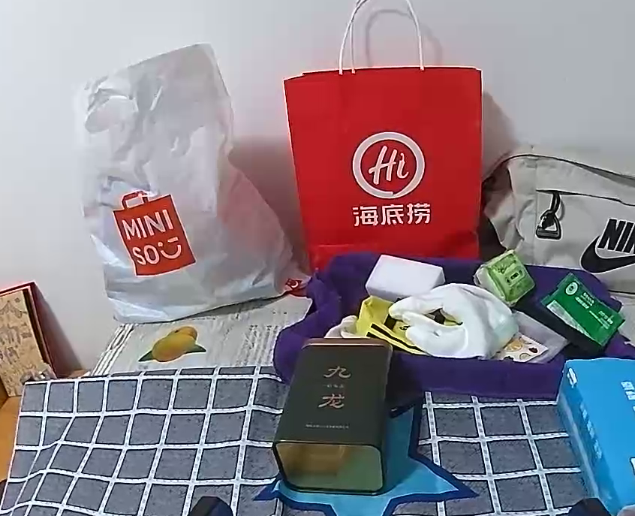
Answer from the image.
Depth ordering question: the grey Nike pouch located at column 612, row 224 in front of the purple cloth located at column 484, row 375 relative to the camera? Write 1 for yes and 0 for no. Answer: 0
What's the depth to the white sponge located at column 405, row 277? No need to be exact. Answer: Approximately 51 centimetres
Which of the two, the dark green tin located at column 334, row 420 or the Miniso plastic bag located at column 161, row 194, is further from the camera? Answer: The Miniso plastic bag
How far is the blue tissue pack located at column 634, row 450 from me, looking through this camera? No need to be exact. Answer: Approximately 24 centimetres
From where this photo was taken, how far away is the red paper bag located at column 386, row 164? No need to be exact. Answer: Approximately 55 centimetres
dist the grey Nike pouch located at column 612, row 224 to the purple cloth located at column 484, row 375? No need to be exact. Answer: Approximately 30 centimetres
